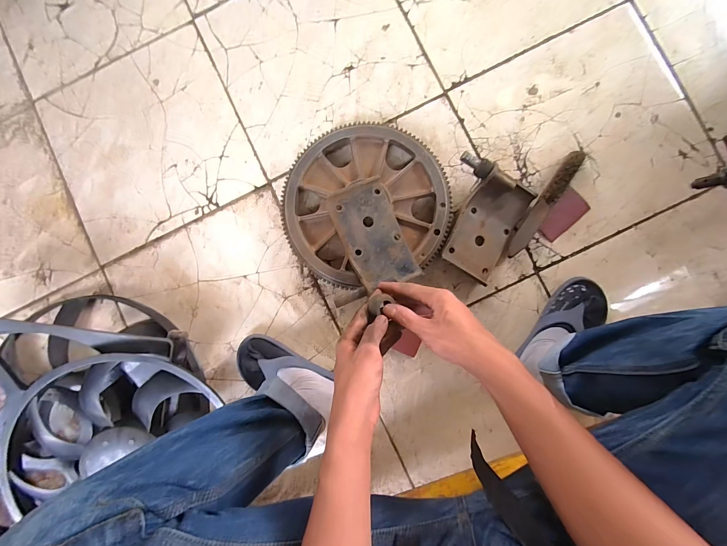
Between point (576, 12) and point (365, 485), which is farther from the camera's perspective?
point (576, 12)

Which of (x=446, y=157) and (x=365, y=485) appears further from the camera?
(x=446, y=157)

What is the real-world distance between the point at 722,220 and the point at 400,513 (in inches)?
30.14

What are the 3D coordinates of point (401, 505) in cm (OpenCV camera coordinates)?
(4.6, 27.7, 37.4)

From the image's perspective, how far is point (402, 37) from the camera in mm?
638

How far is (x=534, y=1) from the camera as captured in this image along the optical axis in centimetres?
61.7

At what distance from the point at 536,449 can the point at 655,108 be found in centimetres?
70.5

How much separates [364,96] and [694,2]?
0.647m

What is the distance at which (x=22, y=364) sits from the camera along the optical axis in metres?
0.656

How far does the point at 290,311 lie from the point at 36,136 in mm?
682

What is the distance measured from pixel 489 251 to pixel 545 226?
0.389ft

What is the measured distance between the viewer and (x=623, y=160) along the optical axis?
608mm

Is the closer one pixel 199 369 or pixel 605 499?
pixel 605 499

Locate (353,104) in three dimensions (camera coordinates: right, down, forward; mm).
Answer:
(-21, -345, 643)

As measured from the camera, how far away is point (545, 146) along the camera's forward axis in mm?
617

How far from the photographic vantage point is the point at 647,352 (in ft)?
1.069

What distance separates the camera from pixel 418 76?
24.86 inches

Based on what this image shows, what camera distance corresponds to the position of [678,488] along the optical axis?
0.817ft

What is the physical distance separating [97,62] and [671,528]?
1122 millimetres

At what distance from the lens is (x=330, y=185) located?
605mm

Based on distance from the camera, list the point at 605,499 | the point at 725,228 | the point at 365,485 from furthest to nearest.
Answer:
the point at 725,228, the point at 365,485, the point at 605,499

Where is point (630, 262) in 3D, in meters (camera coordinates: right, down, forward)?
(0.517, -0.021, 0.607)

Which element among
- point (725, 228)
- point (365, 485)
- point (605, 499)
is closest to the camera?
point (605, 499)
